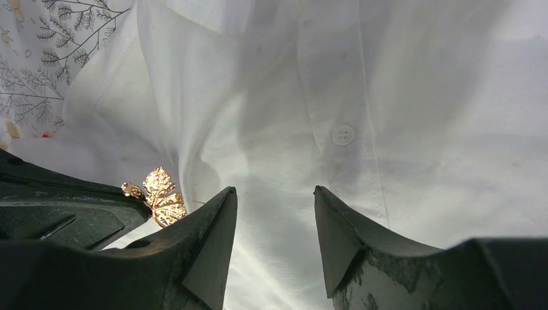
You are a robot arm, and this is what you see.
Do I correct left or right to get aligned with the fabric near (368, 98)? Format: JSON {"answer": "right"}
Distance of the small gold leaf-shaped metal brooch from the gripper fingertips? [meters] Format: JSON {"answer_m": 0.066}
How much reach is still needed along the approach axis to get level with the fabric near (368, 98)? [meters] Format: JSON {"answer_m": 0.021}
